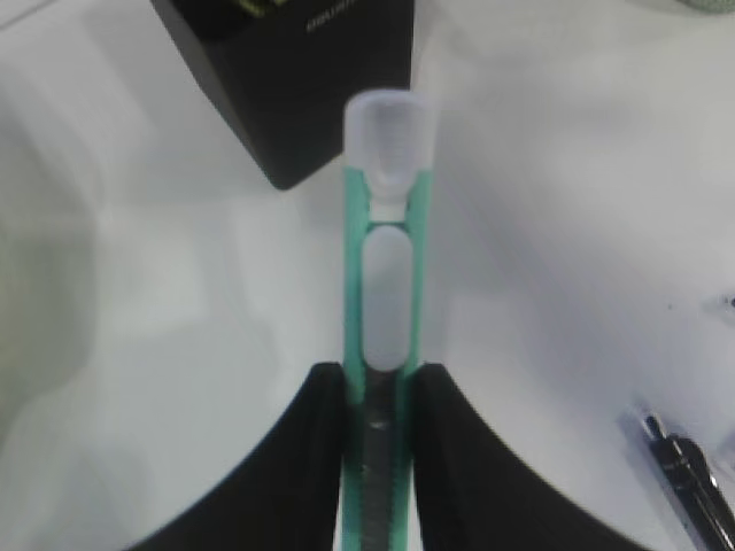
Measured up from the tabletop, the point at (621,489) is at 0 mm.
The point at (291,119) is 46 mm above the tabletop.
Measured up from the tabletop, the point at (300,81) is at 63 mm.
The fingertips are 107 mm off the tabletop.
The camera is 232 mm above the tabletop.
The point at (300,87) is 60 mm above the tabletop.
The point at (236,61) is 88 mm above the tabletop.
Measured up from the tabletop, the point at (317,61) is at 67 mm.
